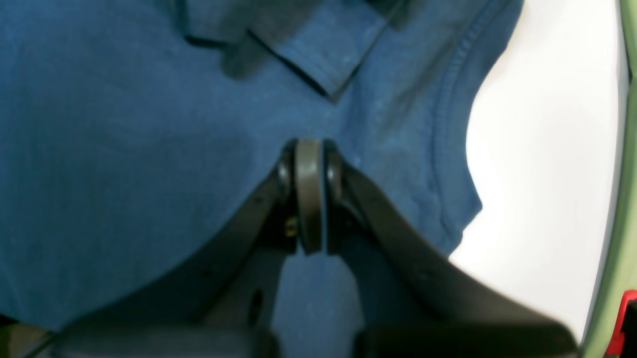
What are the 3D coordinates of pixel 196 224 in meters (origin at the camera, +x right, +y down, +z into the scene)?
(-0.072, 0.027, 0.160)

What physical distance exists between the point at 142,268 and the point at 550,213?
0.271 meters

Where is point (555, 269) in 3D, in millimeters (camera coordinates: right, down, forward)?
(170, 65, 194)

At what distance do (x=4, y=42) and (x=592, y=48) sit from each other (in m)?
0.376

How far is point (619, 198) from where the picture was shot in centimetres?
19.9

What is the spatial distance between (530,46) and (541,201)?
109 millimetres

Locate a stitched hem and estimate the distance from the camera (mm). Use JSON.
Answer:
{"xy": [447, 99], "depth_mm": 176}

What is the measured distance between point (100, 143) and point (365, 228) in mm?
161

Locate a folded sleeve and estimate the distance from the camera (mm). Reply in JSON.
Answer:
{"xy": [318, 55], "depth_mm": 165}

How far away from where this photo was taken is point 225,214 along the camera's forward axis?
0.162 m

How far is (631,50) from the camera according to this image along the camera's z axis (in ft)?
0.651

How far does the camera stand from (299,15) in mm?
164

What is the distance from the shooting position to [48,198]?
150mm

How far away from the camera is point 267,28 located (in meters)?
0.162

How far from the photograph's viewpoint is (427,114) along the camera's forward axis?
17.5cm

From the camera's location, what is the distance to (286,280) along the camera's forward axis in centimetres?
16.9
